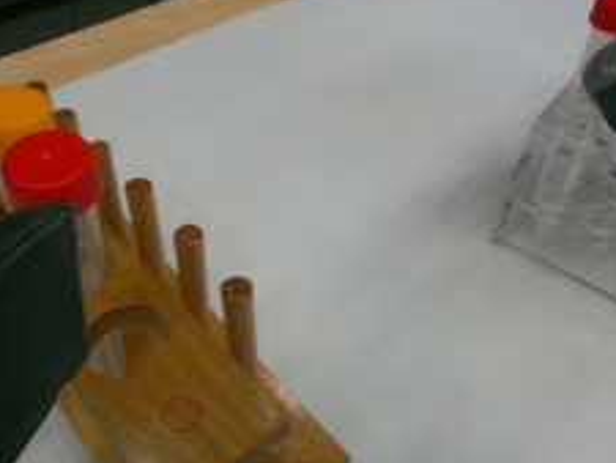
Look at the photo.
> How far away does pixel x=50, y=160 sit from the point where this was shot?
5.3 inches.
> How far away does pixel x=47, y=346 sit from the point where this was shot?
3.1 inches.
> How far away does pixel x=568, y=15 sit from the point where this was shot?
18.7 inches.
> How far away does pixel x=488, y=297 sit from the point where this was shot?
11.0 inches.
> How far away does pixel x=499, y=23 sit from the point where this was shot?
18.3 inches.
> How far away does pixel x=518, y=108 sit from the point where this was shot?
15.1 inches.
